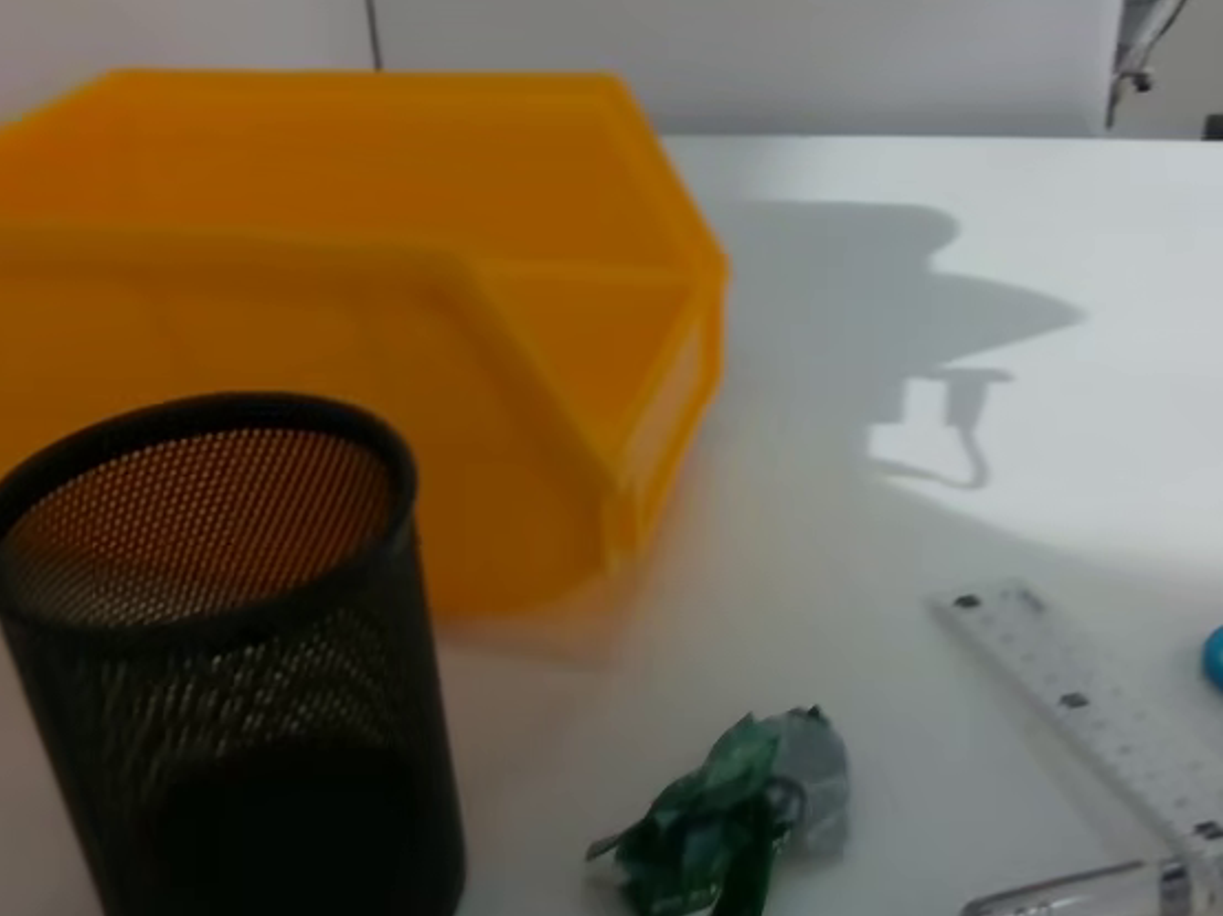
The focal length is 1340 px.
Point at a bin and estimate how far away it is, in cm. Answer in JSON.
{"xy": [321, 290], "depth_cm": 32.5}
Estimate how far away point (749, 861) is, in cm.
27.9
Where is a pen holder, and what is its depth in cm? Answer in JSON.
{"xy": [219, 711], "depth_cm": 23.0}
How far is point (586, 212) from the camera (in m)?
0.425
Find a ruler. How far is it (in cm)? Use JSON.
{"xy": [1091, 696], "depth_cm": 33.1}
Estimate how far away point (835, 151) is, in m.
0.699
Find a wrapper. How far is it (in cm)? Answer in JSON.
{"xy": [716, 844], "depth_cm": 27.9}
